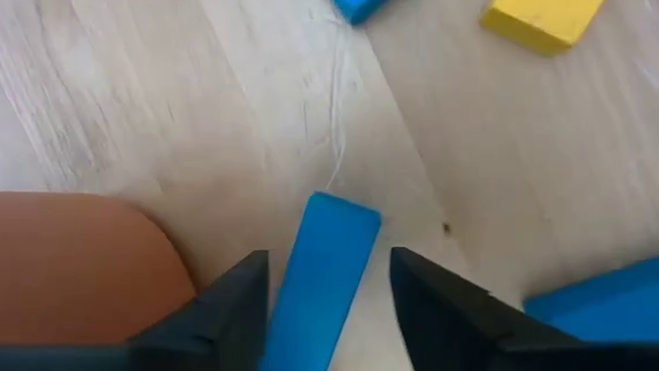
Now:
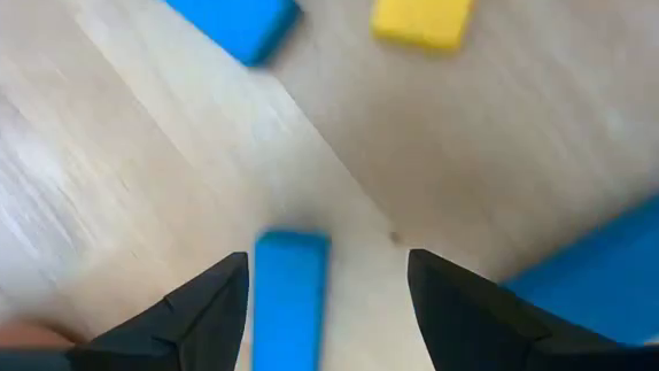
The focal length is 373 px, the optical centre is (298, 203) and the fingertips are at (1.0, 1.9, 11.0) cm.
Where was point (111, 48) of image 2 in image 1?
out of view
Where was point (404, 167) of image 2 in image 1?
[475, 159]
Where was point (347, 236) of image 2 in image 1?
[397, 216]
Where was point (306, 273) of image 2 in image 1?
[355, 241]
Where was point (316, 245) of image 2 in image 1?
[366, 217]
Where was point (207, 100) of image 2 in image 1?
[288, 47]
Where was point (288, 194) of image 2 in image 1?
[348, 161]
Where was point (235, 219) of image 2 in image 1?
[284, 174]
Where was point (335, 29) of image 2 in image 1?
[444, 2]
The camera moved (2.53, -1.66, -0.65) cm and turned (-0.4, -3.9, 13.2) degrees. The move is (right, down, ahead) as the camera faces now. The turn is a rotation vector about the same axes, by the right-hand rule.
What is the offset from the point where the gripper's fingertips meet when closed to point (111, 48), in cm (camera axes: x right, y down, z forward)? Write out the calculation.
Match in image 1: out of view, so can't triangulate
Depth ≈ 13.8 cm
Right of the camera = (x - centre x) * depth / focal length = (111 - 298) * 13.8 / 373 = -6.9 cm
Down from the camera = (y - centre y) * depth / focal length = (48 - 203) * 13.8 / 373 = -5.7 cm
Offset = (right, down, depth) - fingertips = (-6.9, -5.7, 13.8) - (1.0, 1.9, 11.0) = (-7.9, -7.6, 2.8) cm
Is that point where the fingertips would close? no
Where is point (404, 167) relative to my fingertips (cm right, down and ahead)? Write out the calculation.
Match in image 1: (475, 159)
Lens distortion: small
Corrected for the turn = (475, 159) rotated by (0.4, 3.9, -13.2) degrees = (491, 111)
Shift in x = 491 - 404 = 87 px
Pixels from centre = 491 - 298 = 193 px
Depth = (focal length * move right - pixels from centre * move ahead) / shift = (373 * 2.53 - 193 * (-0.65)) / 87 = (943.69 - (-125.45)) / 87 = 1069.14 / 87 = 12.3 cm
Right of the camera = (x - centre x) * depth / focal length = (404 - 298) * 12.3 / 373 = 3.5 cm
Down from the camera = (y - centre y) * depth / focal length = (167 - 203) * 12.3 / 373 = -1.2 cm
Offset = (right, down, depth) - fingertips = (3.5, -1.2, 12.3) - (1.0, 1.9, 11.0) = (2.5, -3.1, 1.3) cm
Is that point where the fingertips would close? no
